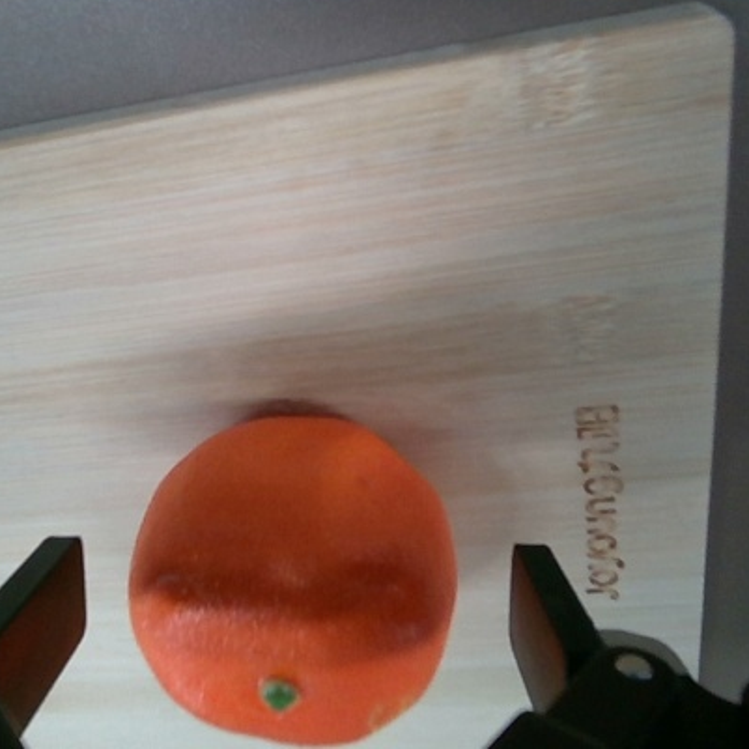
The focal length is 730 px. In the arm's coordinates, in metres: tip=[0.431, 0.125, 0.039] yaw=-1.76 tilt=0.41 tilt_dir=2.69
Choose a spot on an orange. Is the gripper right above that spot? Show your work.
Orange: pixel (294, 574)
Where the gripper would land: (298, 582)
Offset right in the picture ≈ 0.003 m
Offset up in the picture ≈ 0.022 m
Picture right, in the arm's axes = (cos(yaw), sin(yaw)) = (cos(-1.76), sin(-1.76)) = (-0.188, -0.982)
Picture up, in the arm's axes = (-sin(yaw), cos(yaw)) = (0.982, -0.188)
Move = offset right × picture right + offset up × picture up = 0.003 × (-0.188, -0.982) + 0.022 × (0.982, -0.188) = (0.021, -0.007) m
Goal = tip + move = (0.431, 0.125) + (0.021, -0.007) = (0.452, 0.118) m
Length of the move = √(0.021² + (-0.007)²) = 0.022 m
Lined up (within 0.02 m)? 0.022 ≥ 0.02, so no
